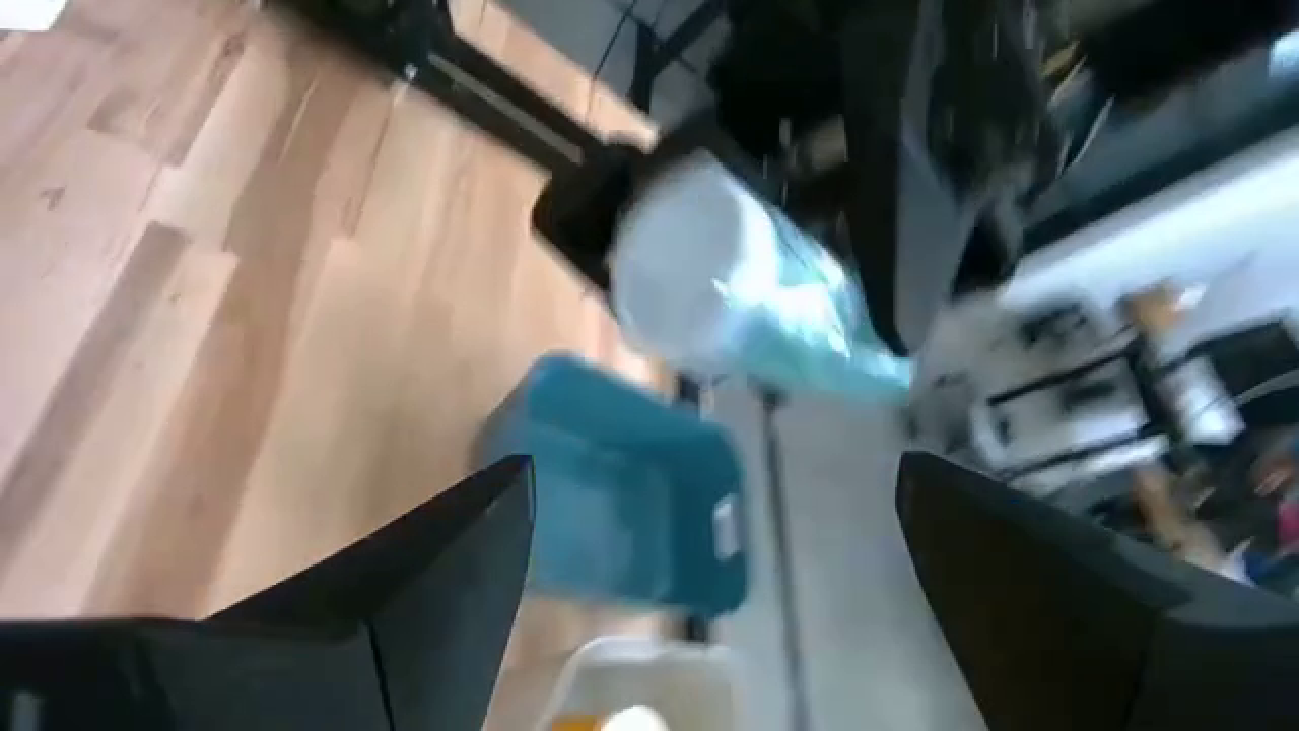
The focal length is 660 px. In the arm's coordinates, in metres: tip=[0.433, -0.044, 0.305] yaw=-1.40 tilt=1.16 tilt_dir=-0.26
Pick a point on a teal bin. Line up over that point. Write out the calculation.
Teal bin: at (638, 535)
Spot straight below the gripper: (207, 702)
Error right in the picture ≈ 0.248 m
Error up in the picture ≈ 0.145 m
Picture right, in the arm's axes = (cos(yaw), sin(yaw)) = (cos(-1.40), sin(-1.40)) = (0.170, -0.985)
Picture up, in the arm's axes = (-sin(yaw), cos(yaw)) = (0.985, 0.170)
Move = error right × picture right + error up × picture up = 0.248 × (0.170, -0.985) + 0.145 × (0.985, 0.170) = (0.185, -0.220) m
Goal = tip + move = (0.433, -0.044) + (0.185, -0.220) = (0.618, -0.264) m
Distance to move = √(0.185² + (-0.220)²) = 0.287 m
Lined up already (within 0.02 m)? 0.287 ≥ 0.02, so no
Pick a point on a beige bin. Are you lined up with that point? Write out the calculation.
Beige bin: at (630, 671)
Spot straight below the gripper: (207, 702)
Error right in the picture ≈ 0.229 m
Error up in the picture ≈ 0.042 m
Picture right, in the arm's axes = (cos(yaw), sin(yaw)) = (cos(-1.40), sin(-1.40)) = (0.170, -0.985)
Picture up, in the arm's axes = (-sin(yaw), cos(yaw)) = (0.985, 0.170)
Move = error right × picture right + error up × picture up = 0.229 × (0.170, -0.985) + 0.042 × (0.985, 0.170) = (0.080, -0.218) m
Goal = tip + move = (0.433, -0.044) + (0.080, -0.218) = (0.513, -0.262) m
Distance to move = √(0.080² + (-0.218)²) = 0.232 m
Lined up (within 0.02 m)? 0.232 ≥ 0.02, so no
